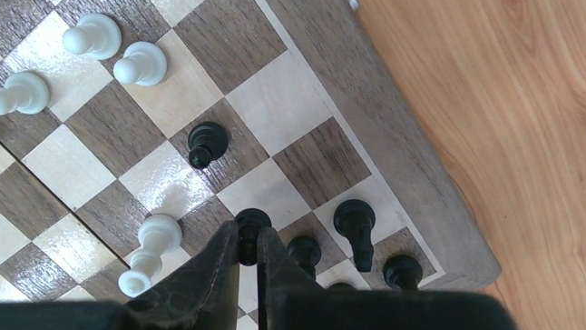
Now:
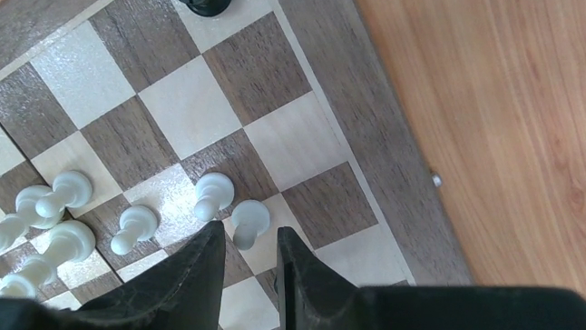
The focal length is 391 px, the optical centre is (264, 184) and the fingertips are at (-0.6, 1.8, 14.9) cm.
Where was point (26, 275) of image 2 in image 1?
out of view
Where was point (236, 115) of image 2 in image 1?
out of view
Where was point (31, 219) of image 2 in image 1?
out of view
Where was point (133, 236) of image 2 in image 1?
[13, 97]
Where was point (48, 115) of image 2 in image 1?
out of view
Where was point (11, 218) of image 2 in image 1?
out of view
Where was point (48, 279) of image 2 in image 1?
out of view
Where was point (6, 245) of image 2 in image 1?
out of view
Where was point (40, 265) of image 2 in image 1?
out of view
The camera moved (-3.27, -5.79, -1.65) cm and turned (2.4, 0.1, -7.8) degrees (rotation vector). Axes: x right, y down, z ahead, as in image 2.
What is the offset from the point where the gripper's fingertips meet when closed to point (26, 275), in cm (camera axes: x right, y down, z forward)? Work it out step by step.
In image 1: out of view, so can't triangulate
Estimated depth ≈ 14.1 cm
Right of the camera = (x - centre x) * depth / focal length = (26 - 264) * 14.1 / 391 = -8.6 cm
Down from the camera = (y - centre y) * depth / focal length = (275 - 184) * 14.1 / 391 = 3.3 cm
Offset = (right, down, depth) - fingertips = (-8.6, 3.3, 14.1) - (-0.6, 1.8, 14.9) = (-8.0, 1.5, -0.8) cm
If I closed now, would that point be between the fingertips? no
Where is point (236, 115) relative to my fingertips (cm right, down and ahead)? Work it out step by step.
In image 1: out of view, so can't triangulate
Estimated depth ≈ 14.9 cm
Right of the camera = (x - centre x) * depth / focal length = (236 - 264) * 14.9 / 391 = -1.1 cm
Down from the camera = (y - centre y) * depth / focal length = (115 - 184) * 14.9 / 391 = -2.6 cm
Offset = (right, down, depth) - fingertips = (-1.1, -2.6, 14.9) - (-0.6, 1.8, 14.9) = (-0.5, -4.4, 0.0) cm
If I closed now, would that point be between the fingertips? no
